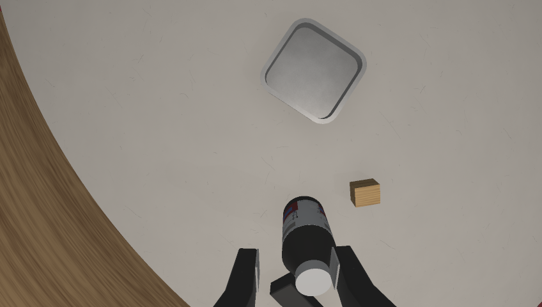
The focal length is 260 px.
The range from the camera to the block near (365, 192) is 30 cm.
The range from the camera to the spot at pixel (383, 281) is 35 cm.
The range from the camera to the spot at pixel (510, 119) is 29 cm.
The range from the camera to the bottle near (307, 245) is 22 cm.
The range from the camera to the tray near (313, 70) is 30 cm.
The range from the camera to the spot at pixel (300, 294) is 33 cm.
